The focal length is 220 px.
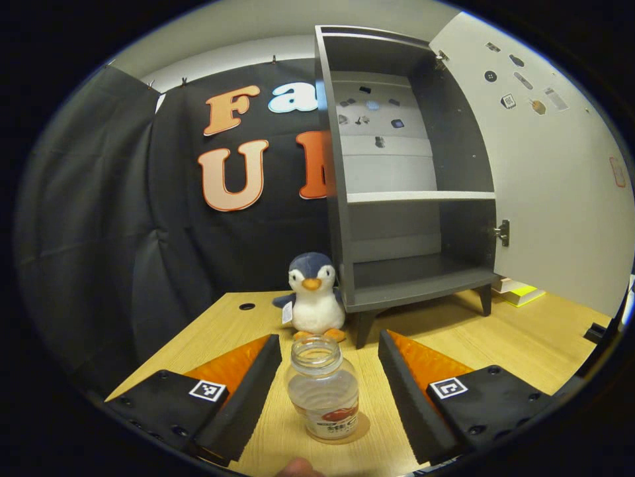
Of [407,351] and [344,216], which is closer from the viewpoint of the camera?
[407,351]

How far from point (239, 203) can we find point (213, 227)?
171 mm

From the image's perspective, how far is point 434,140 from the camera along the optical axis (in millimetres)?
551

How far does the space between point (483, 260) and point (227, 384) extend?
0.554 m

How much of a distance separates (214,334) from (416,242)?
664 mm

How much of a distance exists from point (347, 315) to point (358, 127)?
0.650m

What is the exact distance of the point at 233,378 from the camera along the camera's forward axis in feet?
0.266

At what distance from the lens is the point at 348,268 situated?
348 millimetres

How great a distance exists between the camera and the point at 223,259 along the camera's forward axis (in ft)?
2.769

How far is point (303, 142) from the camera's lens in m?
0.759

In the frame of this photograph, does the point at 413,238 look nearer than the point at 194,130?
Yes

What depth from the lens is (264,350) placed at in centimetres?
11.7

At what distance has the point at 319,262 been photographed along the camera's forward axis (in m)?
0.434

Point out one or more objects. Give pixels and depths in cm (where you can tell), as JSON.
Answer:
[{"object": "plush penguin", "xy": [314, 295], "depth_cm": 43.7}, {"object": "grey cabinet", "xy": [407, 218], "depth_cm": 60.0}, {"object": "round brown coaster", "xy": [365, 424]}]

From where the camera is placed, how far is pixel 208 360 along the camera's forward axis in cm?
34.1

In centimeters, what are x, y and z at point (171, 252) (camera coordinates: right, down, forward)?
(-65.5, 6.6, 78.4)

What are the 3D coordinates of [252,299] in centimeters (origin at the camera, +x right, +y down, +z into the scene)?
(-24.5, 25.8, 73.5)

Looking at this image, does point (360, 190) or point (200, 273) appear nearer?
point (360, 190)
